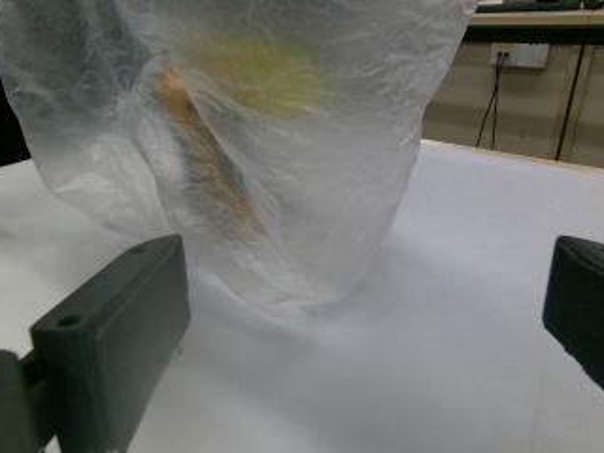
**Question:** The spot at pixel (206, 63) is how far from the camera? Give it in mm. Roughly is fine. Number only.
**Answer:** 186

**Question:** How far is the spot at pixel (327, 117) from the spot at pixel (242, 76)? Give it in mm. Roughly is fine. Number only.
**Answer:** 41

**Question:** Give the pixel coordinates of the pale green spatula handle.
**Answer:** not in the image

**Question:** Find the bag. Give the pixel, then the depth in mm.
**Answer:** (238, 142), 198 mm

